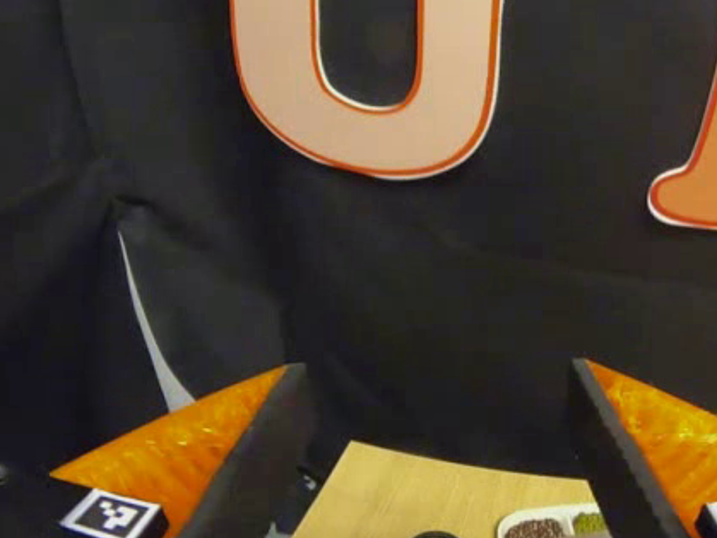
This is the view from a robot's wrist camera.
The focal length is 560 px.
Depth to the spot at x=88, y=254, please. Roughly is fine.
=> Roughly 649 mm from the viewpoint.
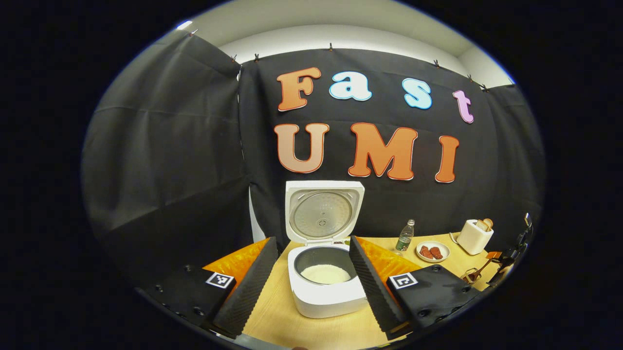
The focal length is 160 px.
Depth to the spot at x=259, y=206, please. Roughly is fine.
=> Roughly 1006 mm from the viewpoint.
